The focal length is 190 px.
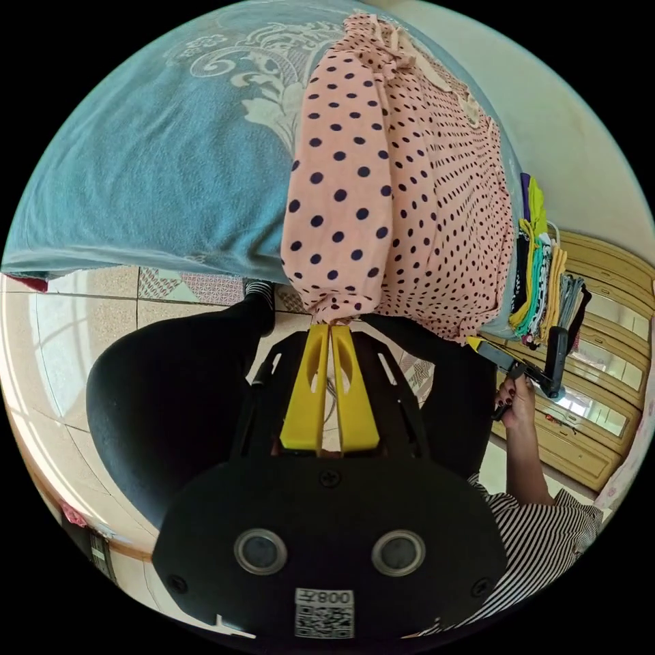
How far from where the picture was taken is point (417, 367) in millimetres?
1079

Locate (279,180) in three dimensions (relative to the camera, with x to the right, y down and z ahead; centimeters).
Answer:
(-2.6, -7.8, 7.8)

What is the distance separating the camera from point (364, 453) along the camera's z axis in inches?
2.38

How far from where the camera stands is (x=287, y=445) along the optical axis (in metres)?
0.061

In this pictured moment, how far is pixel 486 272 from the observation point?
20.8 centimetres

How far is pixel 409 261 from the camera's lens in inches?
5.33

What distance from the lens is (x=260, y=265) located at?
140 millimetres

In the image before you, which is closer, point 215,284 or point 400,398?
point 400,398

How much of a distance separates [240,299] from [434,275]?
0.526 meters

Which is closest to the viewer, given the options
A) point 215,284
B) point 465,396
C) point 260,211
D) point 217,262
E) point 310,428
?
point 310,428

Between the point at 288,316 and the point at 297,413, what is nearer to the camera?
the point at 297,413

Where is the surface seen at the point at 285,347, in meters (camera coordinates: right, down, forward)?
(-0.024, 0.008, 0.102)

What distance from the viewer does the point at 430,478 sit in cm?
4.4

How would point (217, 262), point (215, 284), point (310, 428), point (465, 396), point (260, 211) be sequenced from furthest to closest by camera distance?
point (215, 284) → point (465, 396) → point (217, 262) → point (260, 211) → point (310, 428)

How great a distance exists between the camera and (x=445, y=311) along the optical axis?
0.244 meters

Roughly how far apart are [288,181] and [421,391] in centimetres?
135.1

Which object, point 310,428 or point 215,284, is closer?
point 310,428

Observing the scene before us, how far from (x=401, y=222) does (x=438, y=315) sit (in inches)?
7.57

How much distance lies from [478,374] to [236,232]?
1.407 feet

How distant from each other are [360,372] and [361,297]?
0.150 feet

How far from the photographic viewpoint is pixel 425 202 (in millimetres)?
112

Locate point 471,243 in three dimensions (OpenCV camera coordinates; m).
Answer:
(0.165, -0.103, 0.171)

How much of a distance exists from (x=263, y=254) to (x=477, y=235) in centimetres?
25.7
